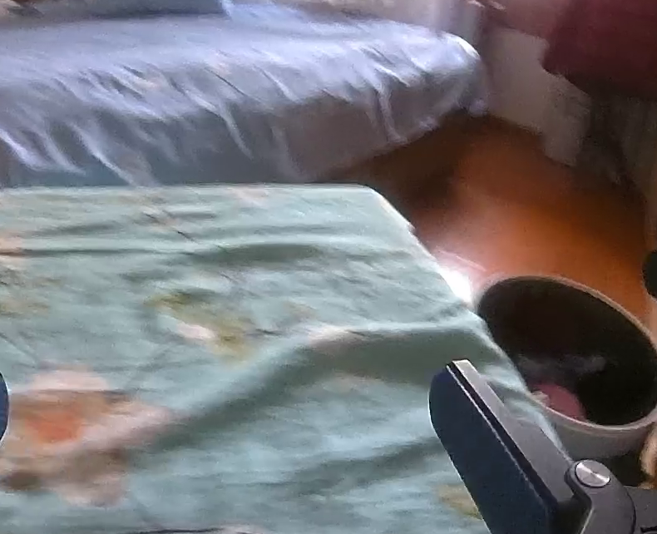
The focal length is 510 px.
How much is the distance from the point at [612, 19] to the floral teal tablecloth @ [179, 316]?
212.9 centimetres
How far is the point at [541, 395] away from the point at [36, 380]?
41.3 centimetres
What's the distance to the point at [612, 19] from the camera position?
168.8 centimetres
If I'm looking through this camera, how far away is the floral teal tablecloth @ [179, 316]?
33.4 centimetres
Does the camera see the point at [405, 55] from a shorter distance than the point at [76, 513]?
no
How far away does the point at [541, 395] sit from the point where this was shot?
43.9 centimetres
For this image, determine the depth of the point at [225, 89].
74.4 centimetres
